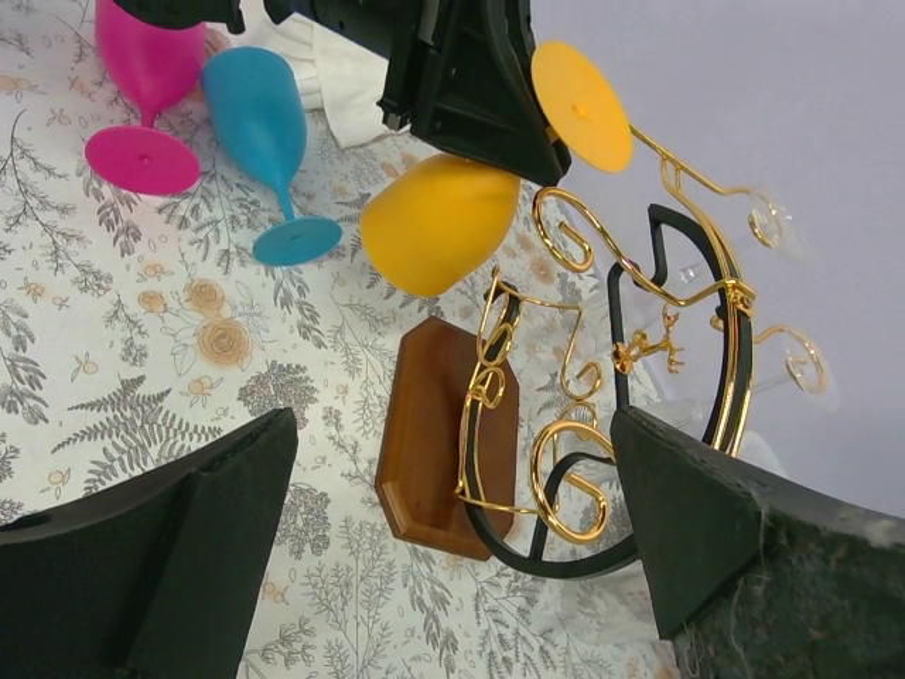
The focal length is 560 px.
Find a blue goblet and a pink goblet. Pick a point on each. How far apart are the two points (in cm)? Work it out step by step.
Blue goblet: pixel (249, 88), depth: about 45.3 cm
Pink goblet: pixel (152, 62), depth: about 42.0 cm
Difference in the image plane: about 6.3 cm
Depth difference = 45.3 - 42.0 = 3.3 cm
Straight-line distance = sqrt(difference in the image plane^2 + depth difference^2) = sqrt(6.3^2 + 3.3^2) = 7.1 cm
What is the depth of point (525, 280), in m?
0.673
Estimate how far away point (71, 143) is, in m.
0.419
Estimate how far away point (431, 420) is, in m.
0.492
